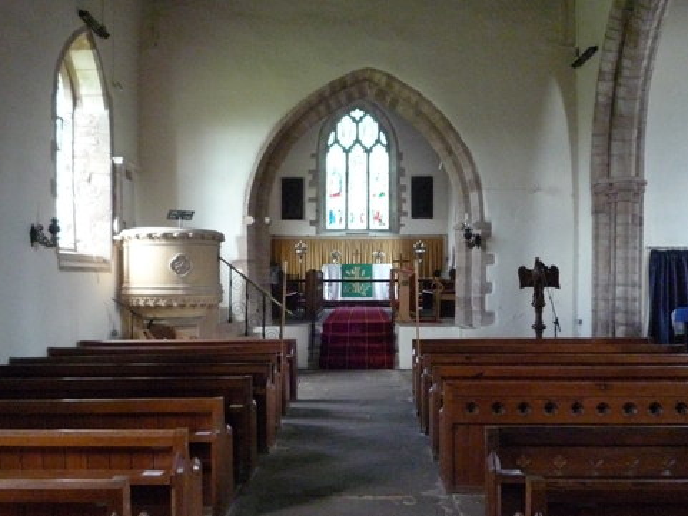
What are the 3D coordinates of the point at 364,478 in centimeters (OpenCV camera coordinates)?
(12, 127, 413)

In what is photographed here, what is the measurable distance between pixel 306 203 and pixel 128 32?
24.6 ft

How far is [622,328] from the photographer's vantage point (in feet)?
26.8

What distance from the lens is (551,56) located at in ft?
31.0

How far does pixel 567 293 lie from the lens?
30.7 feet

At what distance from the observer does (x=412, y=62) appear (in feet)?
31.0

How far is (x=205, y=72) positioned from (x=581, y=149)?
16.5 ft

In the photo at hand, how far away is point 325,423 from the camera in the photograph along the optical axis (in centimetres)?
571

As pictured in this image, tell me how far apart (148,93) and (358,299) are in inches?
266

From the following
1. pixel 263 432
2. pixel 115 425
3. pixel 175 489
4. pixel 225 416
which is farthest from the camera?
pixel 263 432

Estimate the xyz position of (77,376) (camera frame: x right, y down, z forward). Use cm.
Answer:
(-166, 74, 445)

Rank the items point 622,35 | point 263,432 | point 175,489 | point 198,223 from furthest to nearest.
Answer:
point 198,223
point 622,35
point 263,432
point 175,489

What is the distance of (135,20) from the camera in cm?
916

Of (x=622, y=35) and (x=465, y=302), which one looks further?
(x=465, y=302)

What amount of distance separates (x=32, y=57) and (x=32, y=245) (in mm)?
1587

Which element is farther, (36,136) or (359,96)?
(359,96)

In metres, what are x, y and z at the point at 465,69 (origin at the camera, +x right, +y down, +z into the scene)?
(1.61, -2.51, 9.49)

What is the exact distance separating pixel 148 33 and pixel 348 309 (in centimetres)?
637

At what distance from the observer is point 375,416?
236 inches

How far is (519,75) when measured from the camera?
949cm

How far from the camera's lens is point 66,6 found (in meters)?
6.84

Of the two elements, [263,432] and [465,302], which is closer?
[263,432]

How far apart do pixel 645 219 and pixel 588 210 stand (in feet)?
3.87
